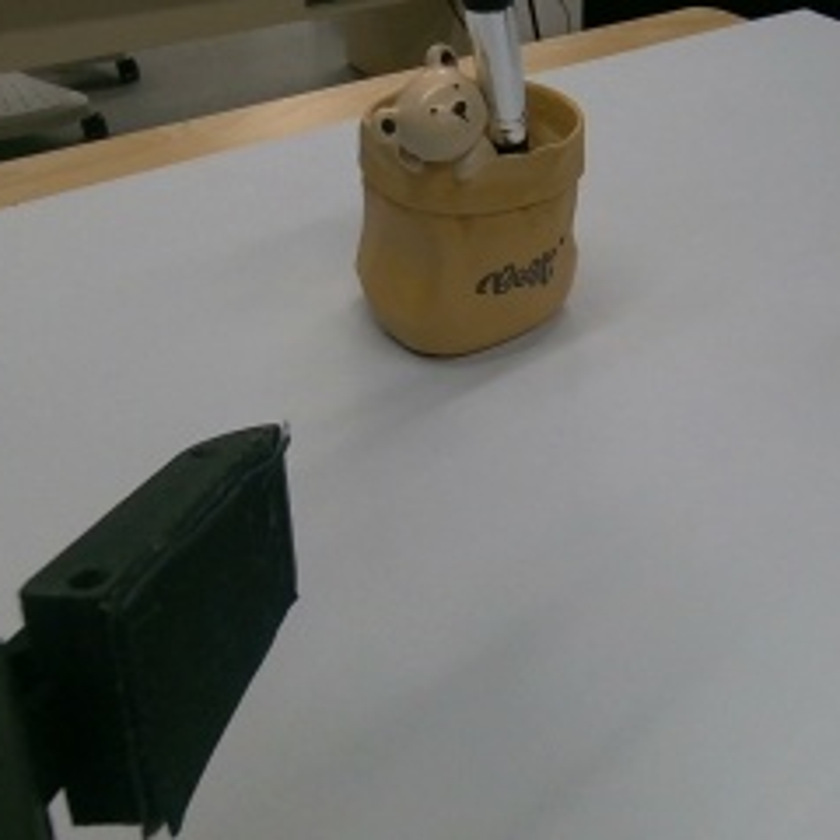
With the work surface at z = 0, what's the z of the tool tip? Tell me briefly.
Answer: I'd estimate 10.3 cm.
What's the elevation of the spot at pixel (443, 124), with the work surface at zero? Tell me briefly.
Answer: Its height is 9.3 cm.
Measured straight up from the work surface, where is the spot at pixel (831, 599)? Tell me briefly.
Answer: Its height is 0.0 cm.
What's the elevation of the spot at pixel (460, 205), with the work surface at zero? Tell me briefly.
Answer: It's 6.4 cm up.
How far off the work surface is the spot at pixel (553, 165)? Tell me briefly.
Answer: It's 7.0 cm up.
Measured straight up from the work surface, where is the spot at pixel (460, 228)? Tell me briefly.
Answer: It's 5.5 cm up.
